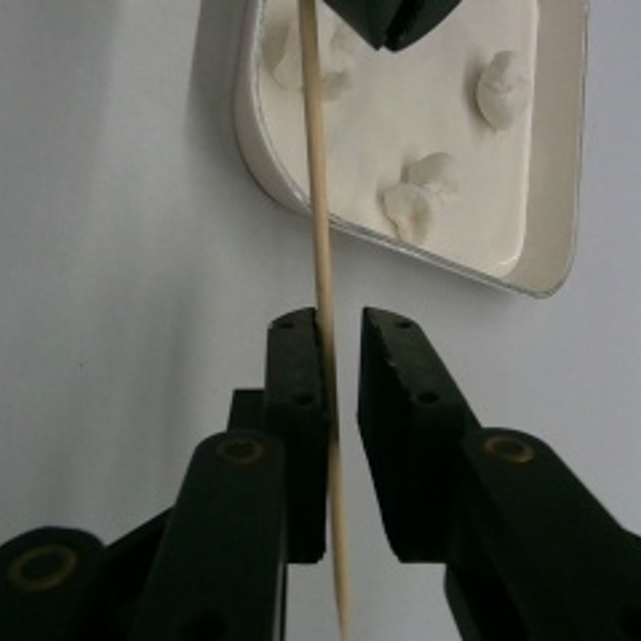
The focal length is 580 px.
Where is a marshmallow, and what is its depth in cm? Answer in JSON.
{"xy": [506, 84], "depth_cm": 19.4}
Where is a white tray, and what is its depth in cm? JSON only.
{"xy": [543, 255], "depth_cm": 21.7}
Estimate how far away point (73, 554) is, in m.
0.054
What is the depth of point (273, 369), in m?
0.082
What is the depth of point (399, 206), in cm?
16.9
